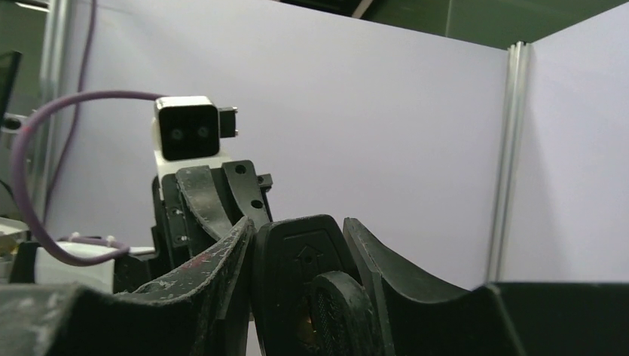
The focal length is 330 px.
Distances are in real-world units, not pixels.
Question: What's the length of the vector from the spot at pixel <194, 105> to the spot at pixel <369, 176>? Tell me briefly.
Answer: approx 570 millimeters

Question: From this vantage point, how far off is the spot at pixel <23, 12>? Tell me briefly.
Answer: I'd estimate 2373 millimeters.

Question: Please report the distance between the lens and the spot at pixel <567, 168>. Tell me briefly.
Answer: Maybe 676 millimeters.

Question: Range to the spot at pixel <519, 206>? Tell me briefly.
Answer: About 777 millimeters from the camera.

Question: Can you tell me whether the spot at pixel <589, 44> or the spot at pixel <194, 105> is closer to the camera? Tell me briefly.
Answer: It looks like the spot at pixel <194, 105> is nearer.

Question: Find the distance between the spot at pixel <369, 176> and the camera. Tell me briefly.
Answer: The depth is 738 millimeters.

Question: What is the distance between the camera and the spot at pixel <457, 203>? Tell me briefly.
Answer: Close to 790 millimeters.

